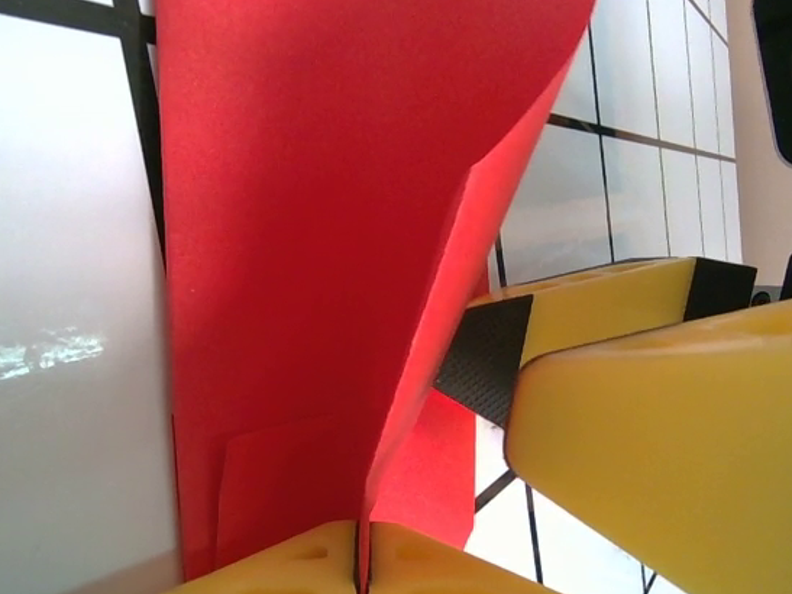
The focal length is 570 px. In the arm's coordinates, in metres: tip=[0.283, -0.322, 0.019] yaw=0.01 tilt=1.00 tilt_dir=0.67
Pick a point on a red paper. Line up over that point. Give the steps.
Red paper: at (314, 207)
Where the gripper would land: (317, 539)
Error right in the image ≈ -0.009 m
Error up in the image ≈ 0.055 m
Image right, in the arm's axes = (cos(yaw), sin(yaw)) = (cos(0.01), sin(0.01)) = (1.000, 0.010)
Image up, in the arm's axes = (-sin(yaw), cos(yaw)) = (-0.010, 1.000)
Move = error right × image right + error up × image up = -0.009 × (1.000, 0.010) + 0.055 × (-0.010, 1.000) = (-0.010, 0.055) m
Target = tip + move = (0.283, -0.322) + (-0.010, 0.055) = (0.273, -0.267) m
Distance to move = √((-0.010)² + 0.055²) = 0.056 m
Lined up before the move (within 0.02 m)? 0.056 ≥ 0.02, so no
